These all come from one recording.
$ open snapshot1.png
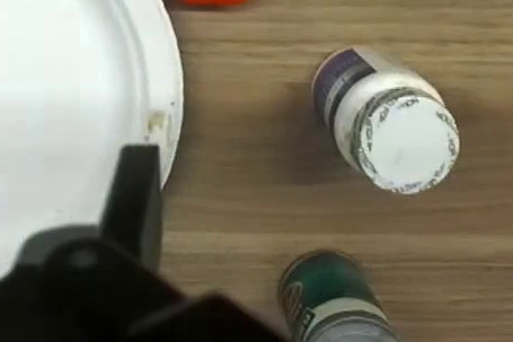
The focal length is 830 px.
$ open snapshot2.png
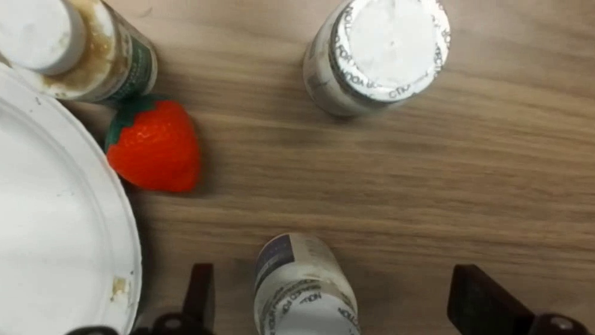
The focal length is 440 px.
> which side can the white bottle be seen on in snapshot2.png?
left
